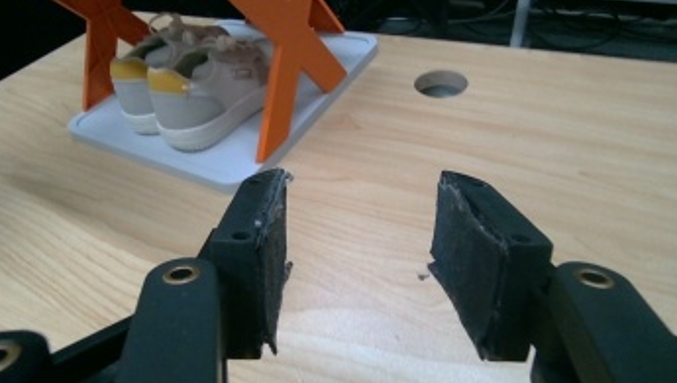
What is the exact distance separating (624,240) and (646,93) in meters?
0.172

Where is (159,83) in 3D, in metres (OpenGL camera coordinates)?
(-0.140, 0.084, -0.329)

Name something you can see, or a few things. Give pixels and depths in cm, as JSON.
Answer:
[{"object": "shoes", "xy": [185, 81], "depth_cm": 32.9}]

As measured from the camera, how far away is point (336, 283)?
0.867 ft

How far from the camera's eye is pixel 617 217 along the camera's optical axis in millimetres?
275

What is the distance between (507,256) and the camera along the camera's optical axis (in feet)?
0.246

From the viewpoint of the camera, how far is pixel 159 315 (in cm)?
6.0

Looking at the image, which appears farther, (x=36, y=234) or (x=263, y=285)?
(x=36, y=234)

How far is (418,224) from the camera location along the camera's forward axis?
0.289 m

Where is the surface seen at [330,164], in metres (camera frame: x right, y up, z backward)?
(-0.007, 0.022, -0.345)

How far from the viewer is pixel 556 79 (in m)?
0.391

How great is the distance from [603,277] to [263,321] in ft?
0.192

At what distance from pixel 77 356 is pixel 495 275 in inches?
2.74

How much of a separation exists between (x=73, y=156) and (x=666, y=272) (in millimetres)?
472

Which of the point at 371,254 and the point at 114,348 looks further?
the point at 371,254

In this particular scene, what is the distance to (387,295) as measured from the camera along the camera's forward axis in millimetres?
254

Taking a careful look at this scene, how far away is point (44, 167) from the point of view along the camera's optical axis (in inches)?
15.42

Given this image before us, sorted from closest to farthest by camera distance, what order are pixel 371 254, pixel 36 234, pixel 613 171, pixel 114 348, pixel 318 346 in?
pixel 114 348 < pixel 318 346 < pixel 371 254 < pixel 613 171 < pixel 36 234
